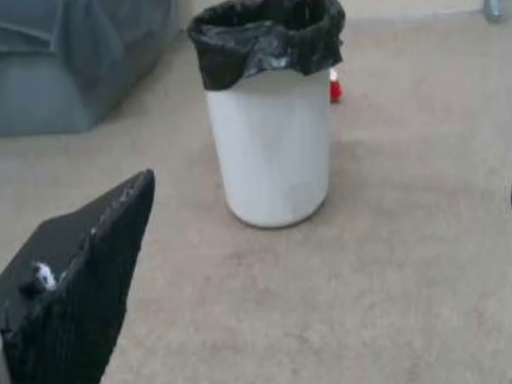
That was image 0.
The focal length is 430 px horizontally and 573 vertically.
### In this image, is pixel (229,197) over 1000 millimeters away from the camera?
Nope.

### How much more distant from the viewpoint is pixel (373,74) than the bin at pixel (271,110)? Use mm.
539 millimeters.

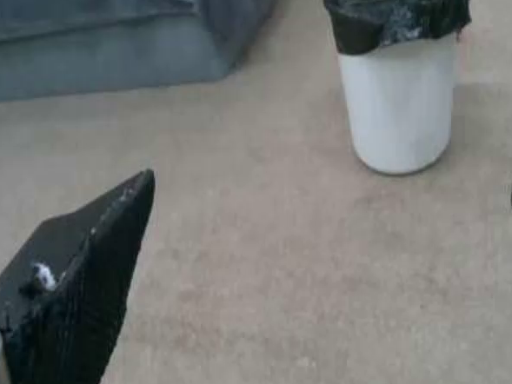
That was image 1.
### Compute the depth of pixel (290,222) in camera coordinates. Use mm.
778 millimeters.

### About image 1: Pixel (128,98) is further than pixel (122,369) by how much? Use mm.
679 millimeters.

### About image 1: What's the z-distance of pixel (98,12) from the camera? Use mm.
1266 millimeters.

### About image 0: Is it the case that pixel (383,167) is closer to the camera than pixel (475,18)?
Yep.

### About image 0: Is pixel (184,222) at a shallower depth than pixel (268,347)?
Nope.

